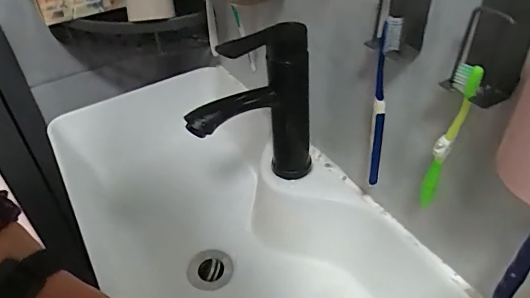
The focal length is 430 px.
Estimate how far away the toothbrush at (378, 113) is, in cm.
39.2
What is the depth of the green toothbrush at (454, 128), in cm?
33.5
